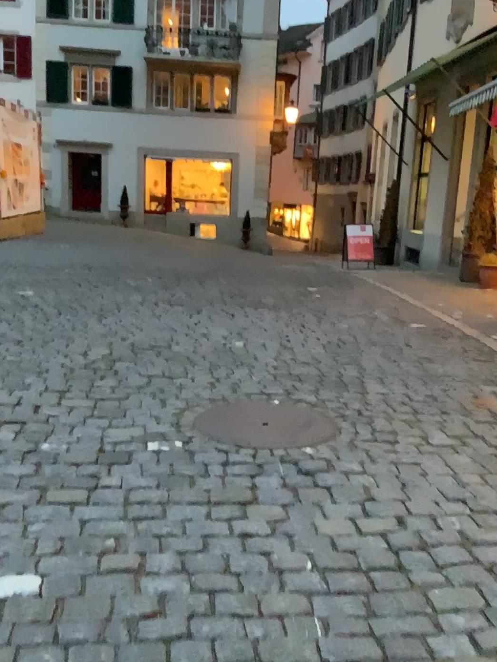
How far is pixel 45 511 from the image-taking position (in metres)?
2.92

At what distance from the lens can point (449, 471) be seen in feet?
11.5

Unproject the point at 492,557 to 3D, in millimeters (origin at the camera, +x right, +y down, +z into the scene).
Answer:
(887, 825, 2719)

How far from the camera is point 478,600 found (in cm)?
244

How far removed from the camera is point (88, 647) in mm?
2120

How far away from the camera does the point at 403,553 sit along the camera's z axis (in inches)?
108

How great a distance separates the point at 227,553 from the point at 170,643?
1.83ft

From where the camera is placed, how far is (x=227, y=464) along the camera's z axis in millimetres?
3482

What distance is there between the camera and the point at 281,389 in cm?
465

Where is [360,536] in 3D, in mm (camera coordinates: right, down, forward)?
(426, 784, 2871)

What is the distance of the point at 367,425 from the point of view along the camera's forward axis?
4.11 m

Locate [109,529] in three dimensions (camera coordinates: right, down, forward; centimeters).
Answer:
(-51, 73, 281)

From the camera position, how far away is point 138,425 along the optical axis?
12.8 feet
